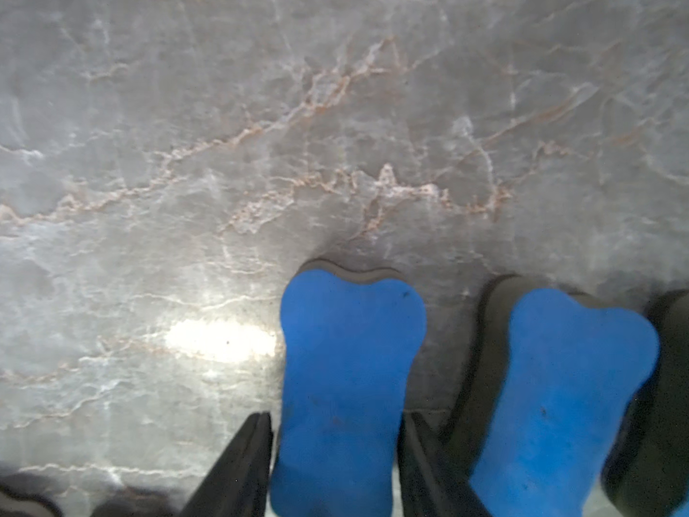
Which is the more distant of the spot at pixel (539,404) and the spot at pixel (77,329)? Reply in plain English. The more distant is the spot at pixel (77,329).
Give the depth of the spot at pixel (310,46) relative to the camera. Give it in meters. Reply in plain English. 0.093 m or so.
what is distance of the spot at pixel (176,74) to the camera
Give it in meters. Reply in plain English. I'd estimate 0.095 m.
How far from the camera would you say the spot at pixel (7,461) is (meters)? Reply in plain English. The spot at pixel (7,461) sits about 0.118 m away.
